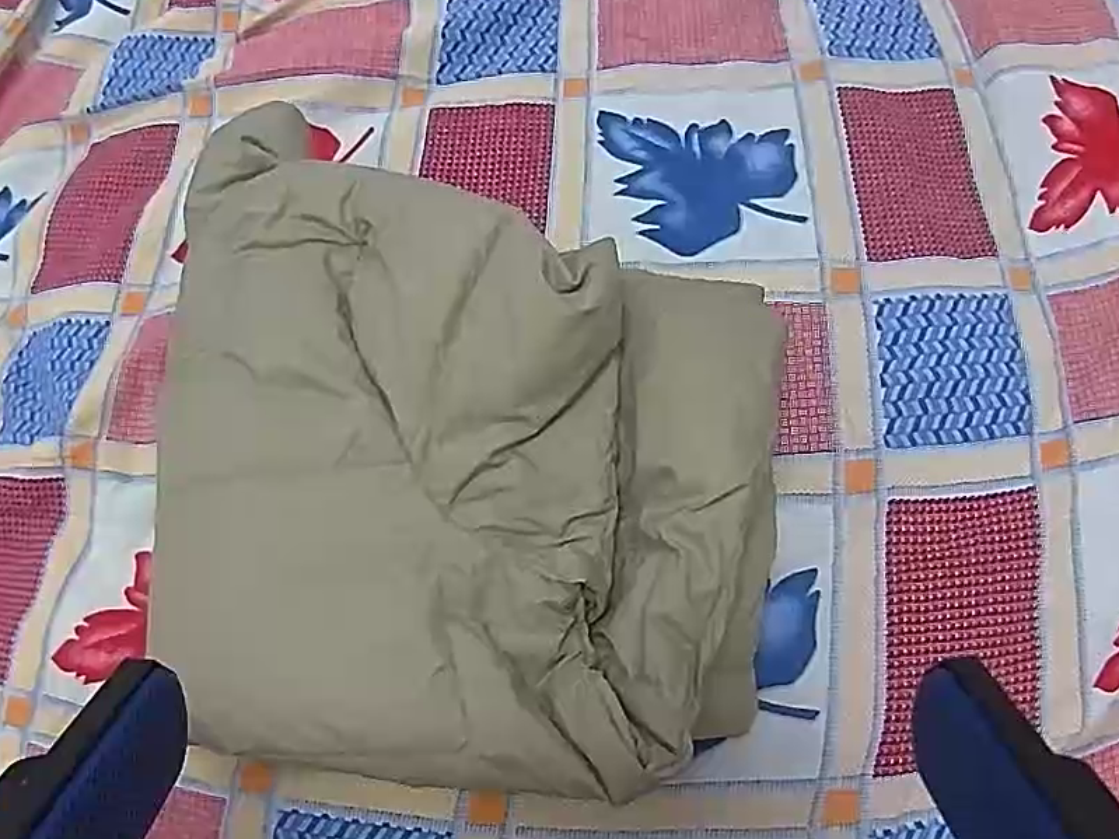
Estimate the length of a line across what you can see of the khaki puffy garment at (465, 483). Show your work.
Physical size ~ 25.8 cm
Edge pixels: (429, 785), (500, 203)
Size in pixels = sqrt((500 - 429)**2 + (785 - 203)**2) = 586 px
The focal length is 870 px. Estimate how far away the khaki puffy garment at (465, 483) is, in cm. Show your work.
Distance = focal length * physical size / size in pixels = 870 * 25.8 / 586 = 38.3 cm
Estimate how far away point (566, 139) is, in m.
0.58
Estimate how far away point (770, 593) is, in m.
0.43
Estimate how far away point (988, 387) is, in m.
0.46
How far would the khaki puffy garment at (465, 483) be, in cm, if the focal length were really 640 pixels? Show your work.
Distance = focal length * physical size / size in pixels = 640 * 25.8 / 586 = 28.2 cm
